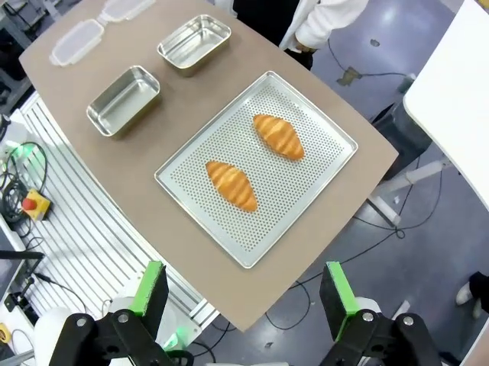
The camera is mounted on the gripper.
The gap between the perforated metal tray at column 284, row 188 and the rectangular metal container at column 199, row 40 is 11.7 cm.
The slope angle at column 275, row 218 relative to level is 3 degrees.
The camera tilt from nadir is 13 degrees.
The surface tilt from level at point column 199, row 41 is 4 degrees.
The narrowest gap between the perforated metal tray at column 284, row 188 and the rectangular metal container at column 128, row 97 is 11.6 cm.
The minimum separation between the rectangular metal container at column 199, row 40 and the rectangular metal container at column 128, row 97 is 5.6 cm.
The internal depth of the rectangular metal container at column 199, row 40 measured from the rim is 5.4 cm.
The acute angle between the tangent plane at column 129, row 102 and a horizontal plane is 0 degrees.
